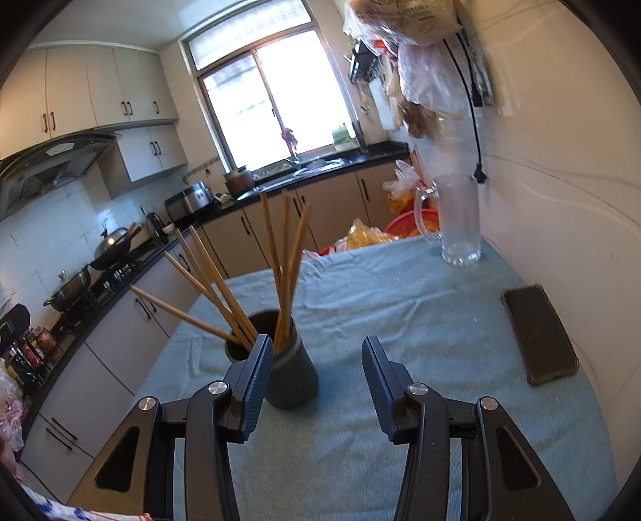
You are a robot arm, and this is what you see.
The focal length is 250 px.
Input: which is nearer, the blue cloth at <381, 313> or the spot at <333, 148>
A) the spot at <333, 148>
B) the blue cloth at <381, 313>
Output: B
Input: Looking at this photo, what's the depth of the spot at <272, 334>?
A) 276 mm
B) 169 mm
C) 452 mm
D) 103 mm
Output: A
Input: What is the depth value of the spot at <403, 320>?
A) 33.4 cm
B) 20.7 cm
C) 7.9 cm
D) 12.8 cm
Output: A
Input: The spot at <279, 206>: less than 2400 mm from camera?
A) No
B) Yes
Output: B
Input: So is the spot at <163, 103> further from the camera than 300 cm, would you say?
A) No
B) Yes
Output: A
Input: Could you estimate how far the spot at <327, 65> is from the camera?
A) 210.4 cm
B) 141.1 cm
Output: B
